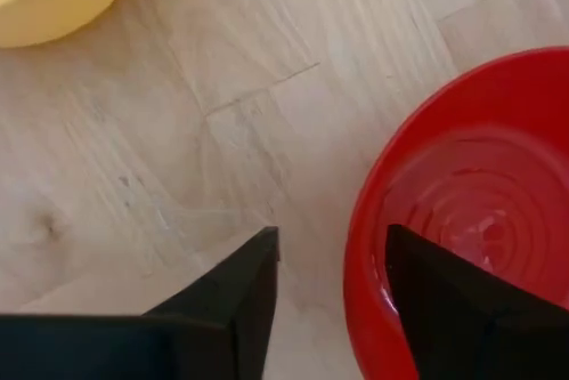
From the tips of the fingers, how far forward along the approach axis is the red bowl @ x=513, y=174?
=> 0.029 m in the pointing direction.
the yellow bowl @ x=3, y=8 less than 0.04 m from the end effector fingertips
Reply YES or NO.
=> NO
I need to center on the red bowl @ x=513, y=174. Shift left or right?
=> It's right for the red bowl @ x=513, y=174.
